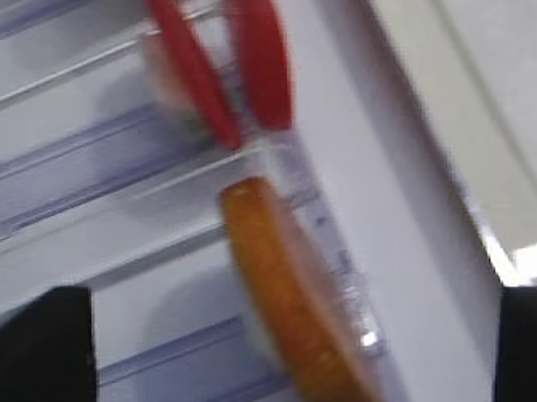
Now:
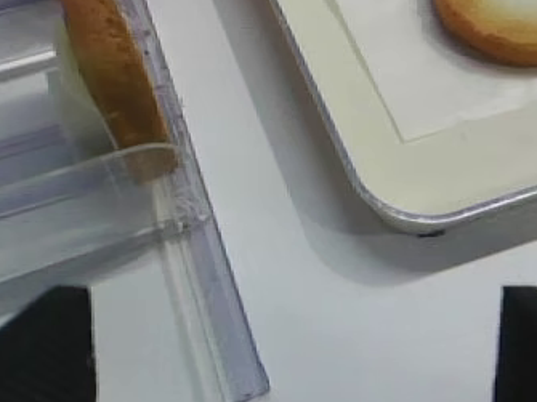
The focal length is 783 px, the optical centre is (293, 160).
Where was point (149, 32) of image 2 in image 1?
[319, 196]
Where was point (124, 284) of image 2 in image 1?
out of view
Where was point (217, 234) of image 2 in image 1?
out of view
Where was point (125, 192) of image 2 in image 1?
hidden
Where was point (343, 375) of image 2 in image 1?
out of view
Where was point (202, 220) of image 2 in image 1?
out of view
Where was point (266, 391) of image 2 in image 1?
out of view
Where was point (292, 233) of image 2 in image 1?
out of view
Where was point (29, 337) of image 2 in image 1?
on the gripper
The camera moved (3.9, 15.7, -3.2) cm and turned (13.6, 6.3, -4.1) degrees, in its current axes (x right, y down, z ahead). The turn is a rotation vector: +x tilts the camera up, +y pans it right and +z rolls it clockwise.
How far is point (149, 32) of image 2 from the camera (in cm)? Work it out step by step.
In image 1: (319, 196)
Lens distortion: small
Without the rotation = (319, 196) rotated by (-13.6, -6.3, 4.1) degrees = (222, 387)
Parallax in y = 387 - 32 = 355 px
Pixels from centre = 387 - 160 = 227 px
Depth = (focal length * move down - pixels from centre * move ahead) / parallax = (783 * 15.7 - 227 * (-3.2)) / 355 = (12293.1 - (-726.4)) / 355 = 13019.5 / 355 = 36.7 cm
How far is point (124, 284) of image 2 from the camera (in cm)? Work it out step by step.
In image 1: out of view, so can't triangulate
Estimated depth: about 30.4 cm
